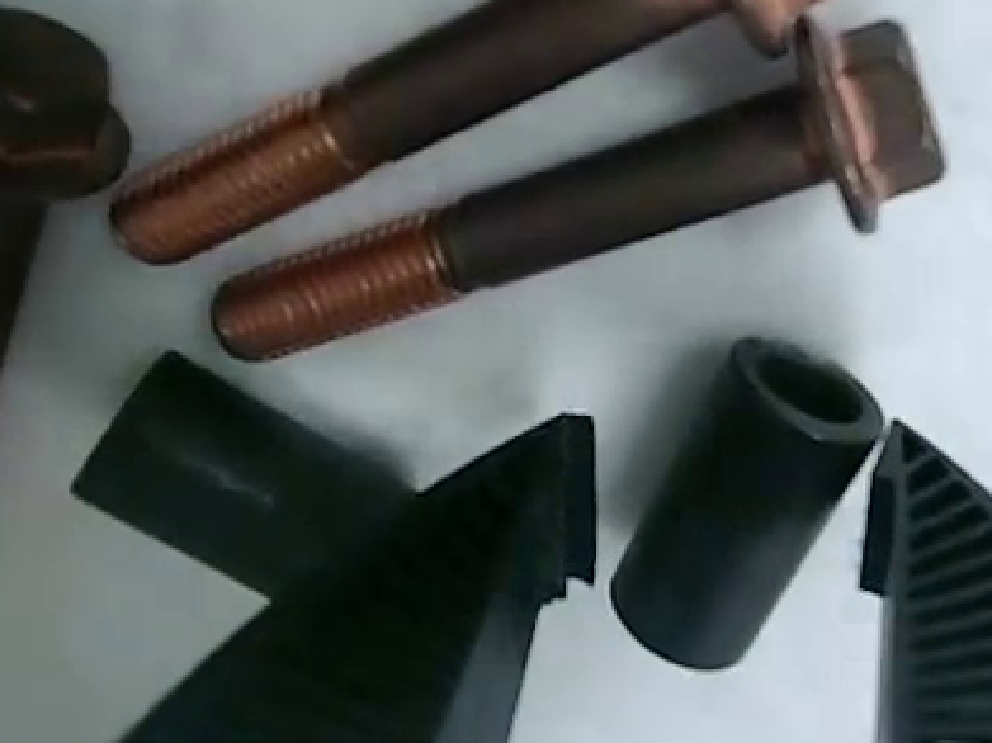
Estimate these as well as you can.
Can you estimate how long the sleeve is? 3.6 cm
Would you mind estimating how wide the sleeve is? 1.6 cm
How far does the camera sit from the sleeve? 11.4 cm
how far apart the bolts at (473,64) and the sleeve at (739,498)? 4.9 cm
